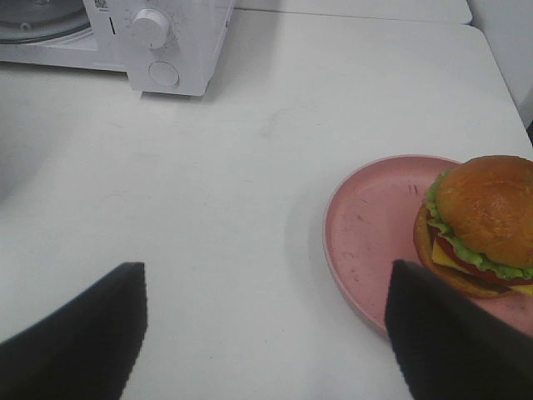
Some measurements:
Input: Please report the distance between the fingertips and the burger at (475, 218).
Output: about 23.8 cm
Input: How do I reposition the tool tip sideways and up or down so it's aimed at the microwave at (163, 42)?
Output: 10.3 cm left, 5.4 cm up
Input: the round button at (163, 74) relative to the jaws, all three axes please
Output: 11.6 cm left, 1.5 cm up, 42.1 cm forward
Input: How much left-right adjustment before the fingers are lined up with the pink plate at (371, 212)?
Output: 11.1 cm right
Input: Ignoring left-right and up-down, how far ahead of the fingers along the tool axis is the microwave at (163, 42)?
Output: about 37.9 cm
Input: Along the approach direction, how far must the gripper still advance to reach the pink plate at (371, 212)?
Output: about 27.8 cm
